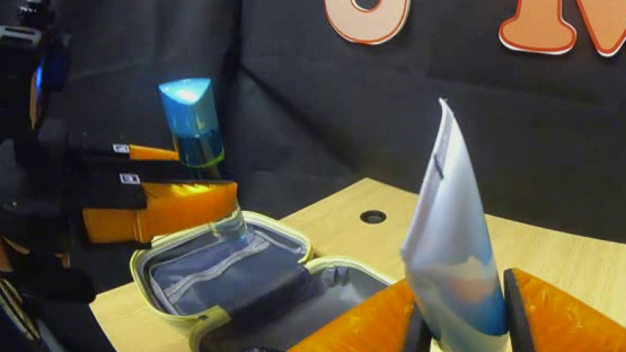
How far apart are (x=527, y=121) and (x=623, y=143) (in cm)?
15.9

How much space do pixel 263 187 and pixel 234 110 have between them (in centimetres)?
25.2

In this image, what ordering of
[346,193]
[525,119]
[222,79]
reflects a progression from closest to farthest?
1. [525,119]
2. [346,193]
3. [222,79]

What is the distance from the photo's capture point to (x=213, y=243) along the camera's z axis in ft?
2.059

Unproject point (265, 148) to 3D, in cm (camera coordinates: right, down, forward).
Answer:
(-13.5, -8.1, 102.0)

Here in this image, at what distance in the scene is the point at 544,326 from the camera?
86 millimetres

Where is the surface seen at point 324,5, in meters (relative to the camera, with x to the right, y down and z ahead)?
(-0.001, -0.399, 0.696)

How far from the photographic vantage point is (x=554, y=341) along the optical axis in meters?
0.077

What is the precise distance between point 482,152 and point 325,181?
456mm

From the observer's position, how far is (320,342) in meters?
0.102

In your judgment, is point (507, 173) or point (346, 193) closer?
point (507, 173)

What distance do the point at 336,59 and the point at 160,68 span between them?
1.501 feet

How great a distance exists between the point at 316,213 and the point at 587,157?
1.792ft

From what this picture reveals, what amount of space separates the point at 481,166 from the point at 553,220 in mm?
181

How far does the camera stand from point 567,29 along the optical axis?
35.2 centimetres

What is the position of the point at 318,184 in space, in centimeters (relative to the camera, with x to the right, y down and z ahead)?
(1.4, 2.5, 96.4)

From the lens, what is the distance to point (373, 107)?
2.351ft

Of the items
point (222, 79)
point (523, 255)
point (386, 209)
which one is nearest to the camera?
point (523, 255)

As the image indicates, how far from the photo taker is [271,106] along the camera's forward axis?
967 mm

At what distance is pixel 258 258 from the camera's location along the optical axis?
581 millimetres

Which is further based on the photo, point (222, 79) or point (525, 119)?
point (222, 79)

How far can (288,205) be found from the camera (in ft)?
3.005

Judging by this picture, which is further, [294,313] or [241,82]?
[241,82]
